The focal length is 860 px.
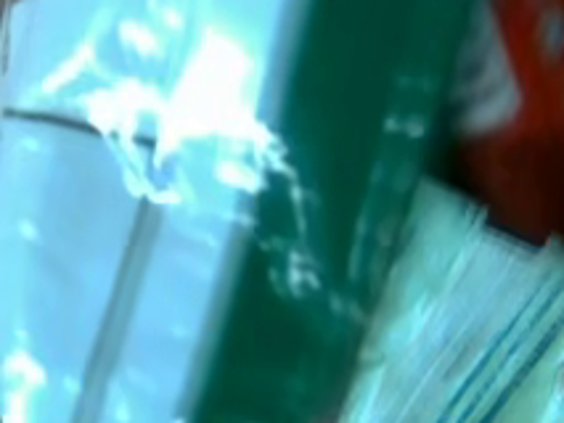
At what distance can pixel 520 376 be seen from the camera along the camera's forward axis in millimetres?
153

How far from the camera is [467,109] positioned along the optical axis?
0.171 m

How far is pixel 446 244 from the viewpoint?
14.6 centimetres

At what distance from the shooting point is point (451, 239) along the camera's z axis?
0.146 meters
